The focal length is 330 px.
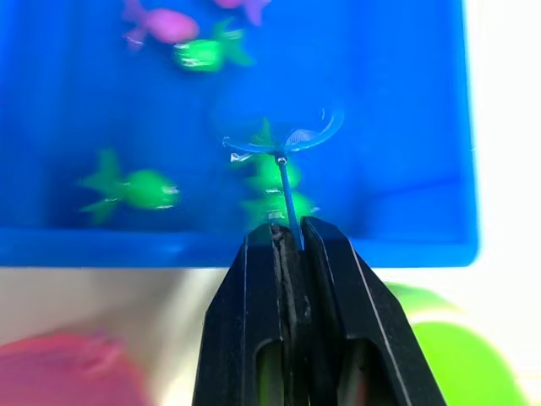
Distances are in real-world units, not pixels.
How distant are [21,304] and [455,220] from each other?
0.213 metres

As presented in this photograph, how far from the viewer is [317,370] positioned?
6.1cm

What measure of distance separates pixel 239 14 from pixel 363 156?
0.116m

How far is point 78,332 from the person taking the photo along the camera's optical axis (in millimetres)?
164

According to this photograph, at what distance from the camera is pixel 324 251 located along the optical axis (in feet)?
0.235

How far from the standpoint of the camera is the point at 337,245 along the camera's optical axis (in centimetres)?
7.3

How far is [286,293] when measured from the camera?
67mm

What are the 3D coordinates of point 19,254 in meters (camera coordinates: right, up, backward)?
(-0.074, -0.016, -0.095)

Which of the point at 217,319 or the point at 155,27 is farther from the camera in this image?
the point at 155,27

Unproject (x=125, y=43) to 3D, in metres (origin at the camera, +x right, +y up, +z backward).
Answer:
(-0.079, 0.085, -0.177)

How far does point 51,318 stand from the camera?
0.162 meters

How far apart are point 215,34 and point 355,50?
0.094 metres

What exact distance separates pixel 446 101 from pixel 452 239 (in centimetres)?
6.8

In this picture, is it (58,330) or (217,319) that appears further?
(58,330)

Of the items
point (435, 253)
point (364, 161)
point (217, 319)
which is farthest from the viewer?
point (364, 161)

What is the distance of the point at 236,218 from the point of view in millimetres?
181

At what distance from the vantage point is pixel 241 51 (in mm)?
197

